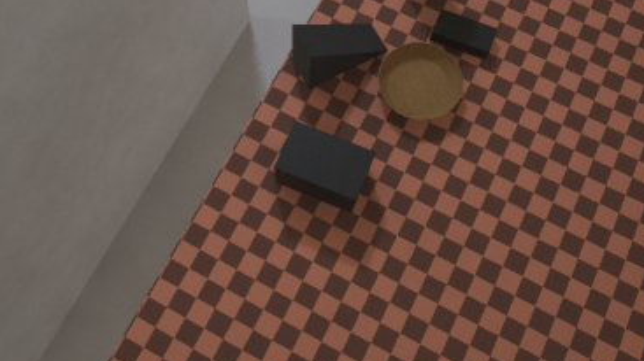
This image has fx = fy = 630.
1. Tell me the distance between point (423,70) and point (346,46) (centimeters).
11.4 centimetres.
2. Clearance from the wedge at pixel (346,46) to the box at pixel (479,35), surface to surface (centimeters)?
5.7 centimetres.
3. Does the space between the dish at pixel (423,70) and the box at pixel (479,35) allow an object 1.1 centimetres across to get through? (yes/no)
Yes.
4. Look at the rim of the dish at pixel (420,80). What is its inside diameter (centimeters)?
10.5 centimetres.
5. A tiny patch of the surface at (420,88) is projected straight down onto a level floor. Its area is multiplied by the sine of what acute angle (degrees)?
90°.
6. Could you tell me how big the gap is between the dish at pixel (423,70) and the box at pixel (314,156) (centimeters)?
7.4 centimetres.
